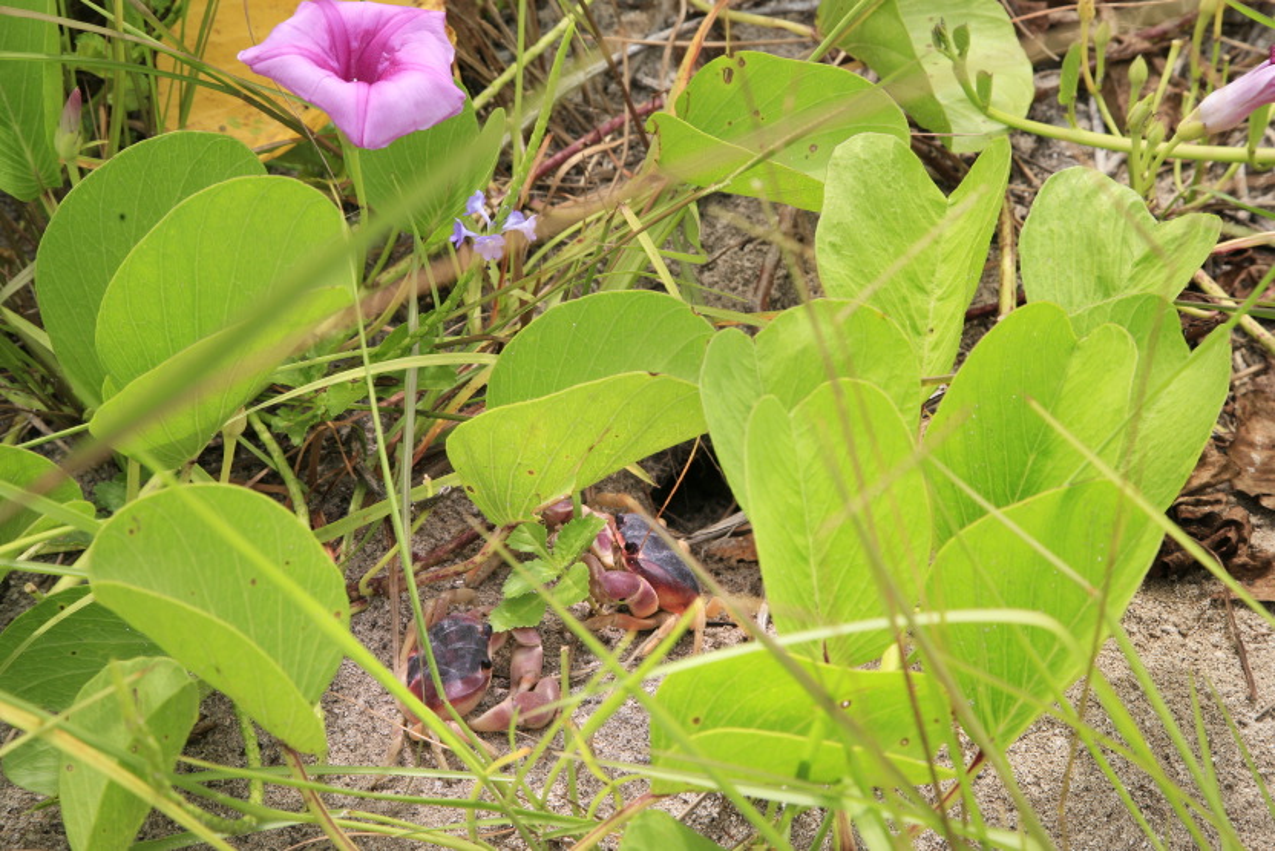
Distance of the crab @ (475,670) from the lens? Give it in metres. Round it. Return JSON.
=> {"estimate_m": 0.40}
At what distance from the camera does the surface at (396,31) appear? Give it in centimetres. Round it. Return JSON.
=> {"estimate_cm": 43}
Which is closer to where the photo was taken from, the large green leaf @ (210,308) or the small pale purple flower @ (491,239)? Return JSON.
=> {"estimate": "large green leaf"}
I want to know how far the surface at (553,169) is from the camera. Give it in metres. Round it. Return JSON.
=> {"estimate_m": 0.55}
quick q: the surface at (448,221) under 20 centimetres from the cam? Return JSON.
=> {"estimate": false}
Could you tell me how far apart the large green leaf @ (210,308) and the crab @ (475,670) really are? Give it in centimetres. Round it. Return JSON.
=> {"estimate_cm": 11}
